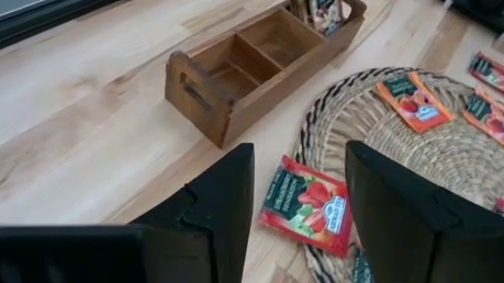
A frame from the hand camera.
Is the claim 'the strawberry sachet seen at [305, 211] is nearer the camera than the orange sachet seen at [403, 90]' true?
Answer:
yes
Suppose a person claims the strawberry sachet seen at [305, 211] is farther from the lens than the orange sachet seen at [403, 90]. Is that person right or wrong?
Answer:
wrong
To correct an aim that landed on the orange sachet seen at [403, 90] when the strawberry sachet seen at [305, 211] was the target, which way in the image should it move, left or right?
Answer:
left
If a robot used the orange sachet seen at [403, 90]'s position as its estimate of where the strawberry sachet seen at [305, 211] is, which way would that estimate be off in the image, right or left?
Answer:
right
